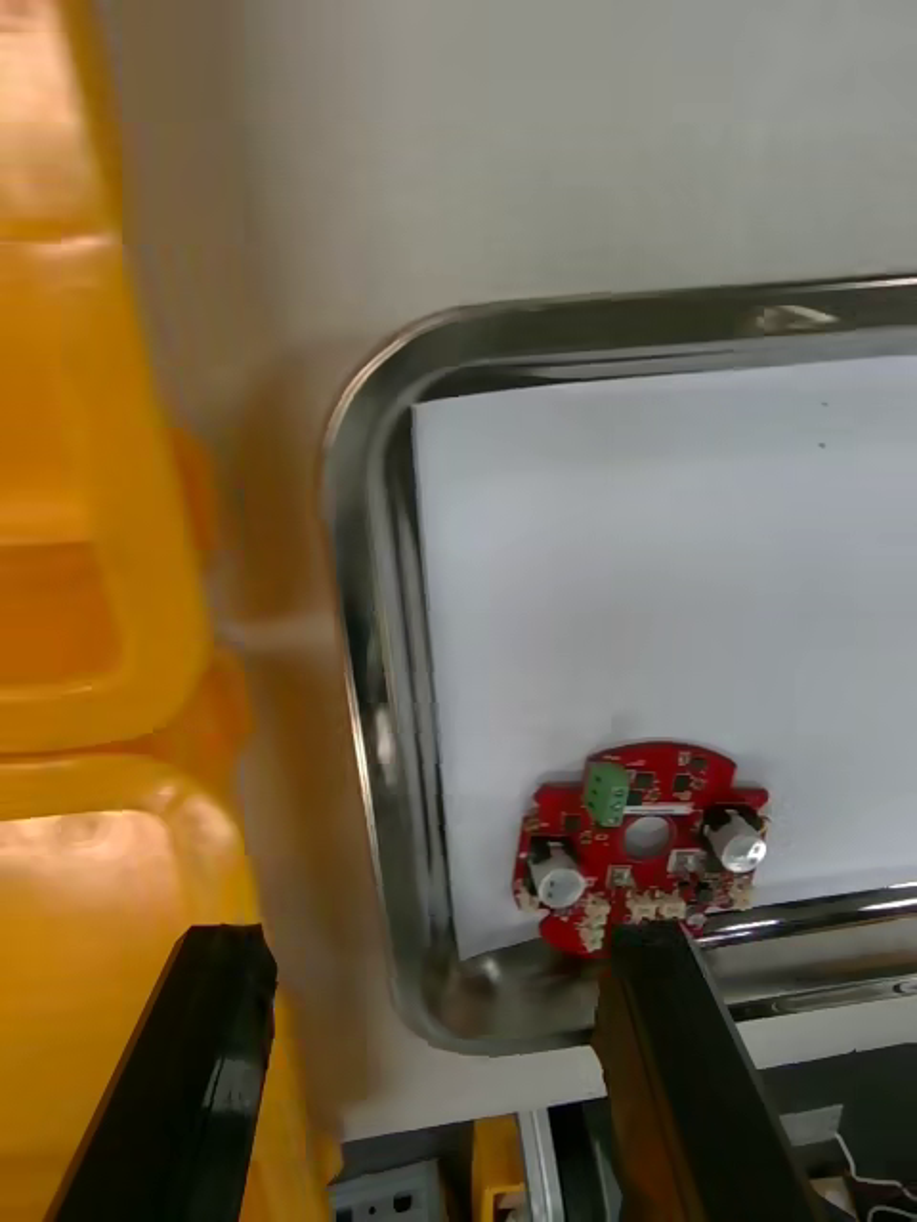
(1) Find the true width of the green block. Answer in centimetres.
Solution: 1.4
(2) Please tell me the depth of the circuit board as seen from the camera. Answer in centimetres.
Solution: 26.3
